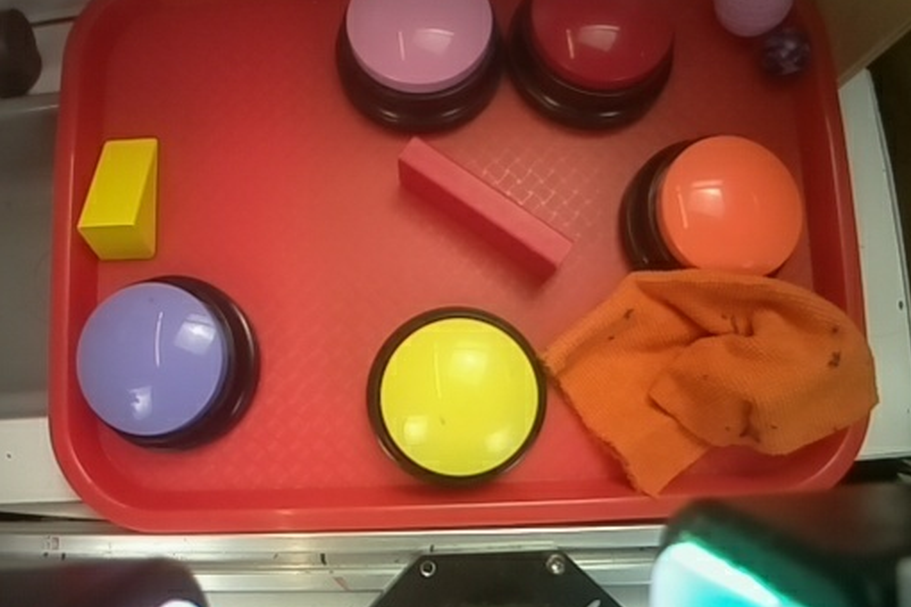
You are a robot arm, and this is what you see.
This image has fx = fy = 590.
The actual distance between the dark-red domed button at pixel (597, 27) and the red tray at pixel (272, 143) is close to 0.179 m.
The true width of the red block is 0.024 m.
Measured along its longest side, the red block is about 0.093 m.
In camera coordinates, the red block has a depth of 0.282 m.
